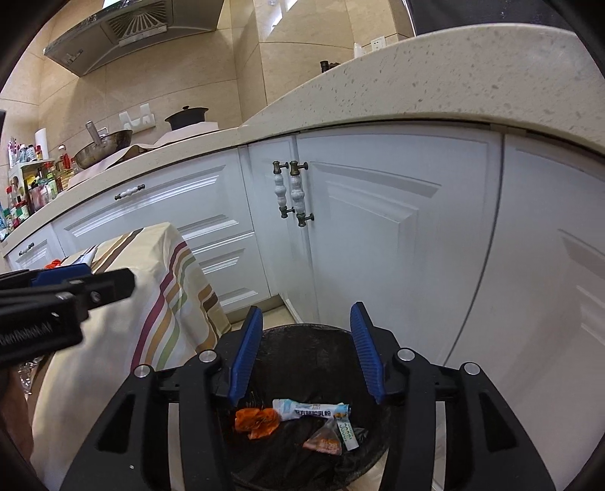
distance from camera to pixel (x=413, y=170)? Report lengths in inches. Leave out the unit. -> 7.0
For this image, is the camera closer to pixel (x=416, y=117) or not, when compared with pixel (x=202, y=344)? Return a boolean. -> True
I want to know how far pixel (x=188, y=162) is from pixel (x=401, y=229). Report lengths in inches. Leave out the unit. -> 26.5
